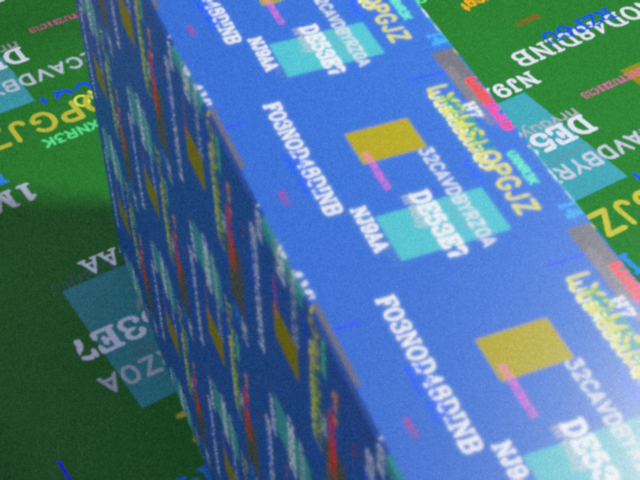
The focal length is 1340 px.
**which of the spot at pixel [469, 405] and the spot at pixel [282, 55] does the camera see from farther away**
spot at pixel [282, 55]

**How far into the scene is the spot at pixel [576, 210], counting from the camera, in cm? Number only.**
27.1

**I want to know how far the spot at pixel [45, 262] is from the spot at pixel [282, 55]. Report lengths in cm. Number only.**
26.3

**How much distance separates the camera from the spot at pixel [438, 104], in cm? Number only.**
29.7

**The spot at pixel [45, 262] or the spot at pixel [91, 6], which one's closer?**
spot at pixel [91, 6]

